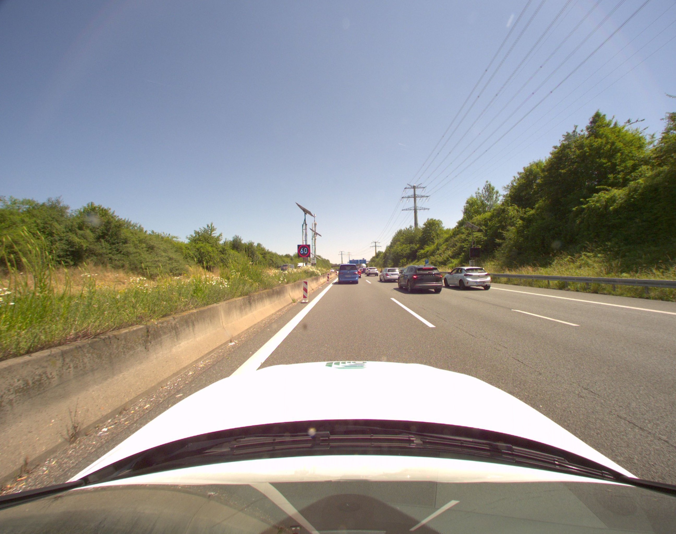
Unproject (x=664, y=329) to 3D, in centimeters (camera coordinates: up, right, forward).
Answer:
(-142, 723, 569)

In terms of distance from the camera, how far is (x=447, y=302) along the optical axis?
33.8 feet

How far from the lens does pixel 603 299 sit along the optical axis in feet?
33.8

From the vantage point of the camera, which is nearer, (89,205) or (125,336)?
(125,336)

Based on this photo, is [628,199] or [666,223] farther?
[628,199]

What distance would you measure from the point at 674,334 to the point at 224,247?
196 feet

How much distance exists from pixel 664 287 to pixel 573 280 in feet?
13.4

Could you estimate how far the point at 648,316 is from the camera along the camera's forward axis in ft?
22.6

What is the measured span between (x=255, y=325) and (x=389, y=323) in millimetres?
3578

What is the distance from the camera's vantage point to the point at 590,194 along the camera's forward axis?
2079cm

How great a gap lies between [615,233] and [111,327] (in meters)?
26.8

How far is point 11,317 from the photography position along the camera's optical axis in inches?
98.4

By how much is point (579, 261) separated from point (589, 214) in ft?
14.5

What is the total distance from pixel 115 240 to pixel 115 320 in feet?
122

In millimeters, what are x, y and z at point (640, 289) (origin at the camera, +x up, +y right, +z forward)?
(-1085, 13445, 11433)

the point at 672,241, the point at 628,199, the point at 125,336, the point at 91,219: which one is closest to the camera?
the point at 125,336

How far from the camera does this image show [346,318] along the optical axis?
7632 mm

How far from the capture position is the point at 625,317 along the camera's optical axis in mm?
6895

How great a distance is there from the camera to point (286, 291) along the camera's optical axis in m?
10.9

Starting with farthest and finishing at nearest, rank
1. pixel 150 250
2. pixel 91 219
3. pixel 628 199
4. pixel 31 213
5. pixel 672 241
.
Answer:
pixel 150 250 → pixel 91 219 → pixel 31 213 → pixel 628 199 → pixel 672 241

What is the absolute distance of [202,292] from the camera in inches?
213

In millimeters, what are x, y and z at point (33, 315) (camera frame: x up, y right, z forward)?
(-536, -3336, 2725)

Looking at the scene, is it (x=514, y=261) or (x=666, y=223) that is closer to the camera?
(x=666, y=223)
